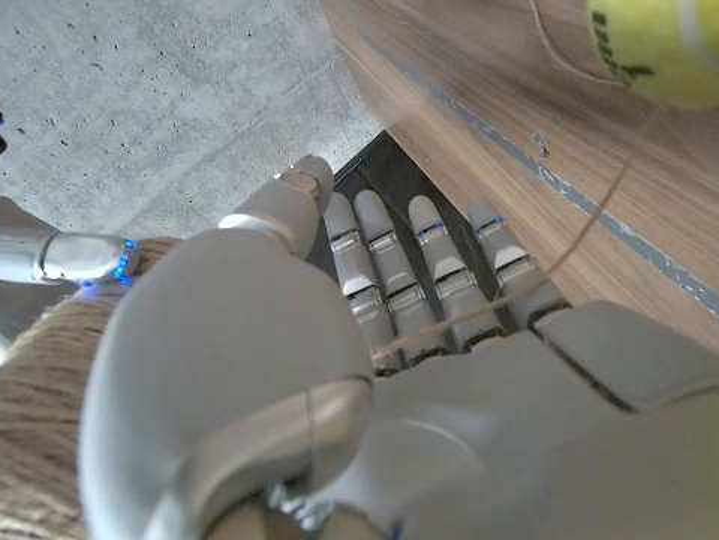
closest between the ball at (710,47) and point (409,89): ball at (710,47)
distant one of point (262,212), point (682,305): point (682,305)
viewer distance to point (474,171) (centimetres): 43
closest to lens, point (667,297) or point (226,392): point (226,392)
